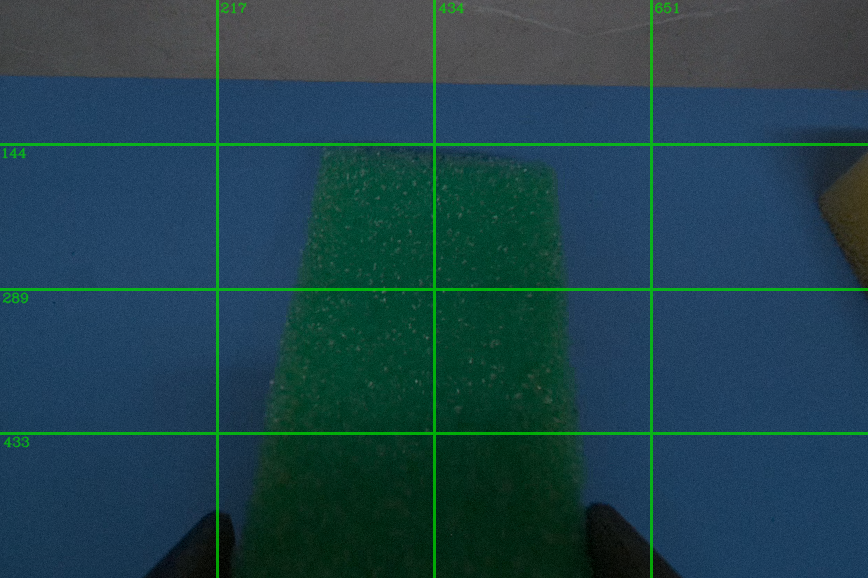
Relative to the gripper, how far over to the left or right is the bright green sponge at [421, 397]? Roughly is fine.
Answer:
right: 3 mm
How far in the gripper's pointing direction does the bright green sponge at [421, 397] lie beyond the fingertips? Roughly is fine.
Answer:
13 mm
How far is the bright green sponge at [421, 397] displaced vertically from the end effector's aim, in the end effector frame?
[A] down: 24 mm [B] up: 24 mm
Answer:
[B]
